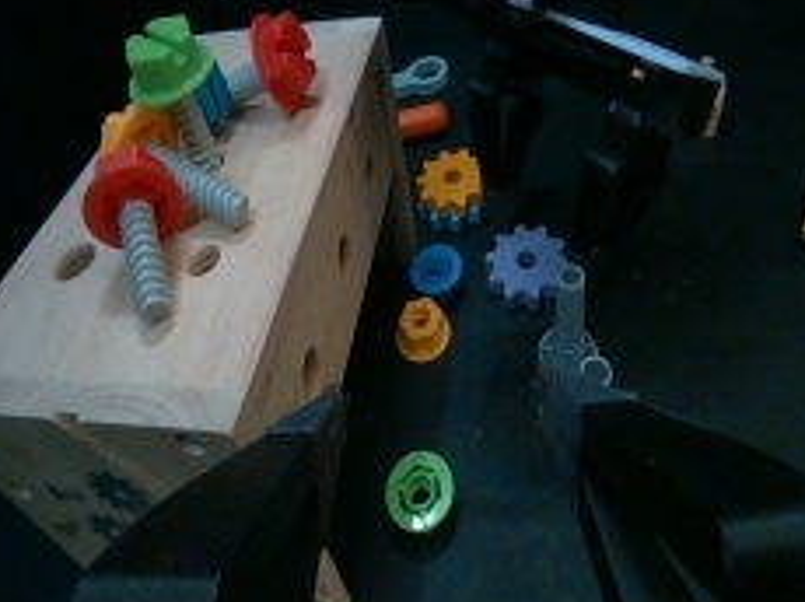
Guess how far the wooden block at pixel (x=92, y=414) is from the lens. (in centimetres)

Approx. 17.2 cm.

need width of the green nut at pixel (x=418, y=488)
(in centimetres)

Approx. 3.3 cm.

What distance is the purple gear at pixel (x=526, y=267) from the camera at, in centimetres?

Approx. 36.5 cm.

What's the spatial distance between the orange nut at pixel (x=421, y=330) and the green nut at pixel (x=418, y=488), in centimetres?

Approx. 8.3 cm.

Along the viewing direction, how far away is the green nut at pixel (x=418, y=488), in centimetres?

Approx. 27.6 cm.

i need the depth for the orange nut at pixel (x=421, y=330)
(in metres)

Approx. 0.336 m.

